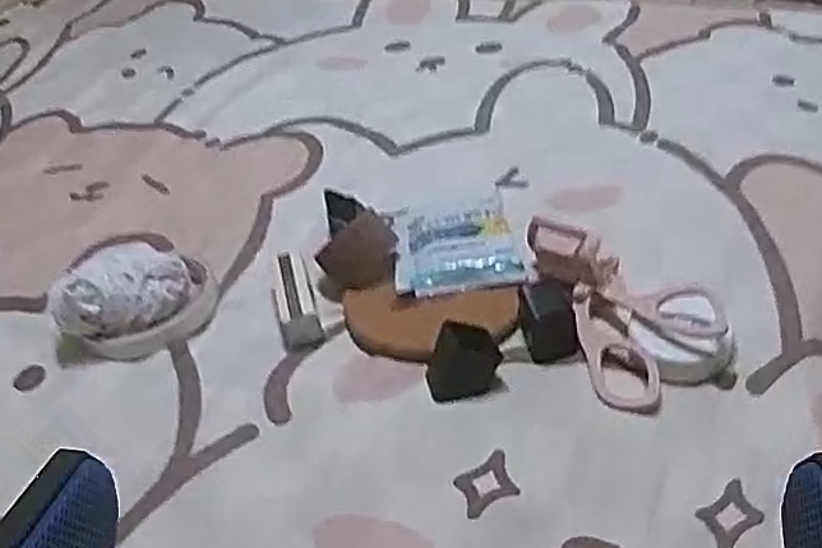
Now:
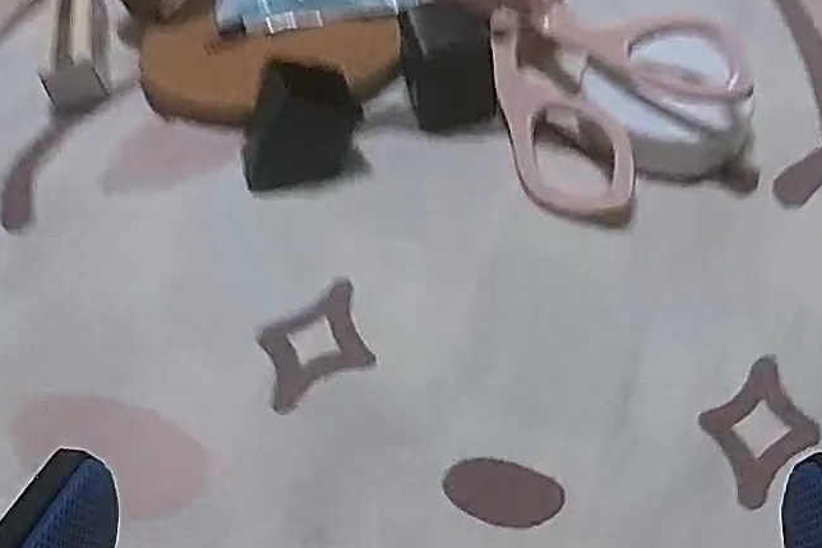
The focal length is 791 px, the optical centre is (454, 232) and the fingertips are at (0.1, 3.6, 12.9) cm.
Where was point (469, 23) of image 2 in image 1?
[559, 291]
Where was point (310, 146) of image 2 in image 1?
[471, 374]
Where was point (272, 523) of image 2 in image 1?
out of view
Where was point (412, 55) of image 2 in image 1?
[527, 315]
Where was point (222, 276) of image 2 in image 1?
[427, 449]
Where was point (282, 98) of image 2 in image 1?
[453, 347]
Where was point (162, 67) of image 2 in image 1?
[362, 318]
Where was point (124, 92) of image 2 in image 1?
[335, 334]
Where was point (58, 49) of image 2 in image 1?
[290, 306]
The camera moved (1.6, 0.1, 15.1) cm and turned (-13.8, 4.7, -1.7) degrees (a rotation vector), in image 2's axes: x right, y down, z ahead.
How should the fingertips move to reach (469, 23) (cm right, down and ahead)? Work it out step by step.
In image 1: (559, 291)
Lens distortion: too large to triangulate
Estimated depth ~ 22.2 cm
Right of the camera = (x - centre x) * depth / focal length = (469 - 454) * 22.2 / 791 = 0.4 cm
Down from the camera = (y - centre y) * depth / focal length = (23 - 232) * 22.2 / 791 = -5.9 cm
From the fingertips = (right, down, depth) - fingertips = (0.4, -5.9, 22.2) - (0.1, 3.6, 12.9) = (0.3, -9.5, 9.3) cm
Is that point where the fingertips would close? no
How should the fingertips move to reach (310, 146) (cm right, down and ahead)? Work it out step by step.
In image 1: (471, 374)
Lens distortion: small
With the camera's turn undone = (471, 374) rotated by (13.8, -4.7, 1.7) degrees = (405, 181)
Parallax in x = 405 - 310 = 95 px
Pixels from centre = 405 - 454 = -49 px
Depth = (focal length * move right - pixels from centre * move ahead) / parallax = (791 * 1.6 - (-49) * 15.1) / 95 = (1265.6 - (-739.9)) / 95 = 2005.5 / 95 = 21.1 cm
Right of the camera = (x - centre x) * depth / focal length = (310 - 454) * 21.1 / 791 = -3.8 cm
Down from the camera = (y - centre y) * depth / focal length = (146 - 232) * 21.1 / 791 = -2.3 cm
From the fingertips = (right, down, depth) - fingertips = (-3.8, -2.3, 21.1) - (0.1, 3.6, 12.9) = (-3.9, -5.9, 8.2) cm
Is that point where the fingertips would close? no
